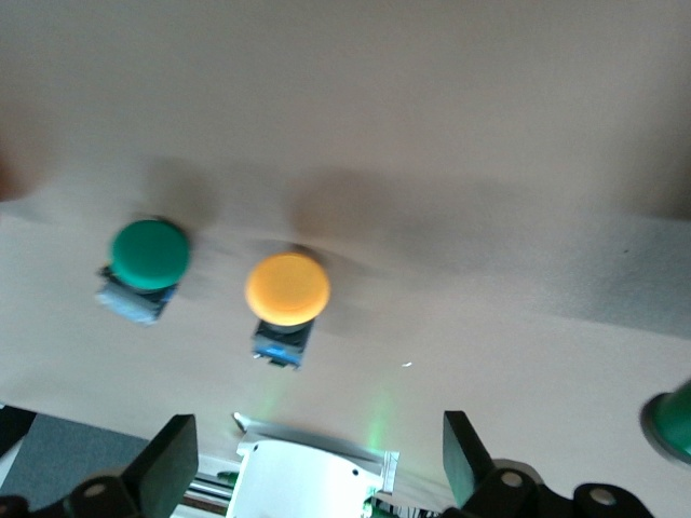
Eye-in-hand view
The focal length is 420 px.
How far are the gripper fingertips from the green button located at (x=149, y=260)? My estimate: 12.2 cm.
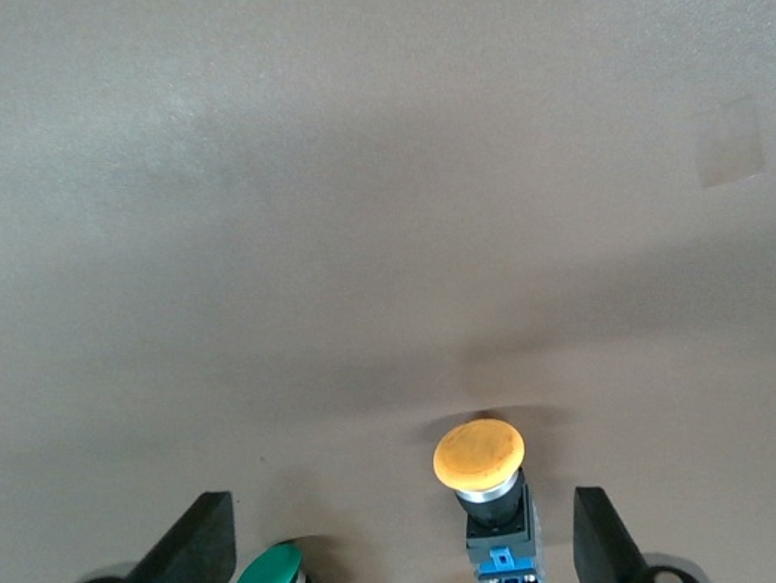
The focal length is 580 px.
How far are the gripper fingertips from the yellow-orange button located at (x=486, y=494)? My estimate: 8.1 cm.
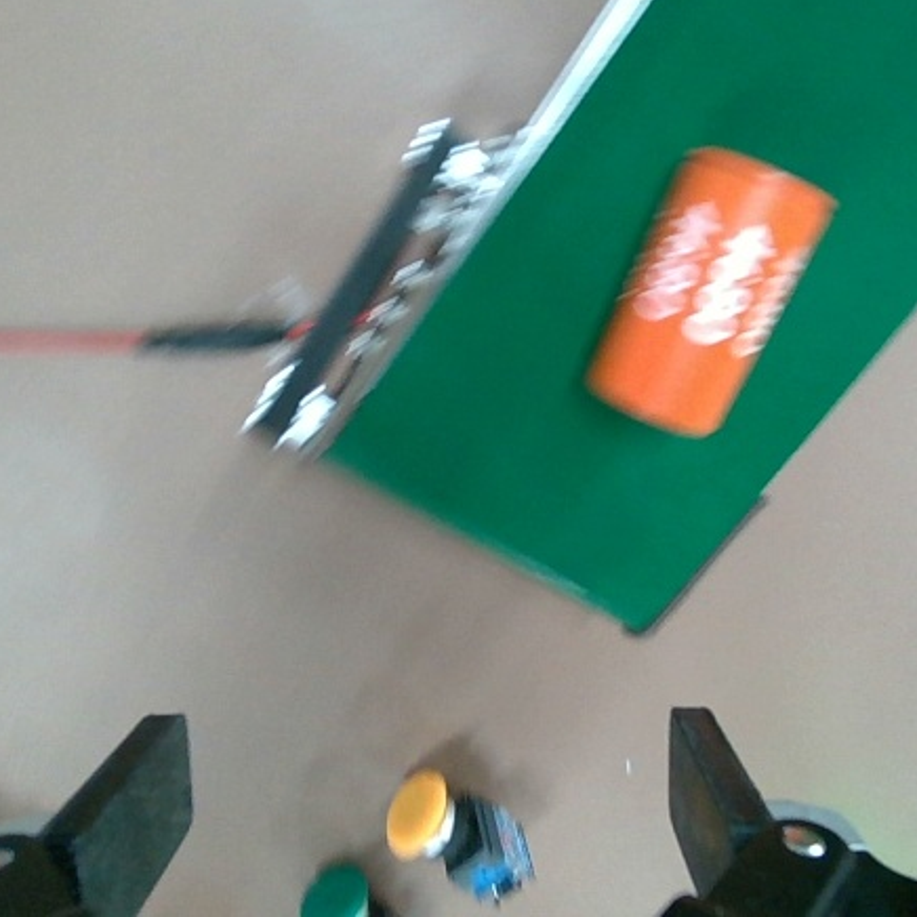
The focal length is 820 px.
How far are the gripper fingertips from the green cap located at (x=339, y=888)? My estimate: 33.1 cm.
